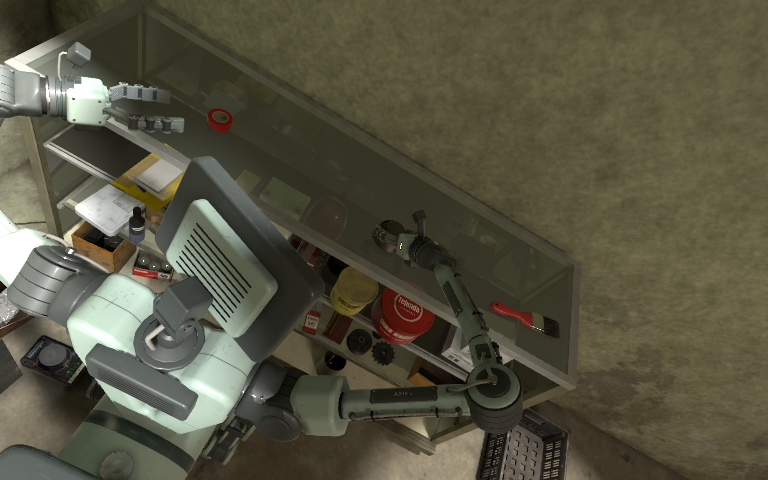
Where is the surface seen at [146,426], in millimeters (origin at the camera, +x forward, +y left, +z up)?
(971, 502, -394)

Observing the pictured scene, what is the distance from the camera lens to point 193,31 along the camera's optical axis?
1.366 metres

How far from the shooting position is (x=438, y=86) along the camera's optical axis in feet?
4.322

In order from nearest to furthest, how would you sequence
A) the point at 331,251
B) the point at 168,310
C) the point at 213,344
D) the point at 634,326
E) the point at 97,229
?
the point at 168,310 < the point at 213,344 < the point at 331,251 < the point at 97,229 < the point at 634,326

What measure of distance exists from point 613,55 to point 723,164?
43.1 cm

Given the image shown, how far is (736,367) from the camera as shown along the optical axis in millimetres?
1715

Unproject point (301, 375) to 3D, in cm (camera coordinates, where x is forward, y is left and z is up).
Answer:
(79.4, 14.3, -23.4)

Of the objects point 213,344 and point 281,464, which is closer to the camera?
point 213,344

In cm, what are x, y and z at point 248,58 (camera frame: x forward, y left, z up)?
(145.7, 43.0, 57.5)

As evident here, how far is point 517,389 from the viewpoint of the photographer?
27.15 inches

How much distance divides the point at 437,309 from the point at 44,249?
828 mm

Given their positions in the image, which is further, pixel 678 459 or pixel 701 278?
pixel 678 459

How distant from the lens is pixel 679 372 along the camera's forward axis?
183.5 cm

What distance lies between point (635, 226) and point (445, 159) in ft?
2.054

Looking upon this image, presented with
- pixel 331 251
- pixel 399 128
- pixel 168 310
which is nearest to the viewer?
pixel 168 310

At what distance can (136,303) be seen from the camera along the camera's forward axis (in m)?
0.715

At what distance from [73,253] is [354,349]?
1026mm

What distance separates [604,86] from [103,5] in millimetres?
1554

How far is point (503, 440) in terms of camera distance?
1.887 metres

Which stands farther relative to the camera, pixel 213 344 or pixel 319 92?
pixel 319 92

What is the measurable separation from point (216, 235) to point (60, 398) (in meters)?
1.300

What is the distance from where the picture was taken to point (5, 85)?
2.195 feet

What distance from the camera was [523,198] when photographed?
1493 millimetres
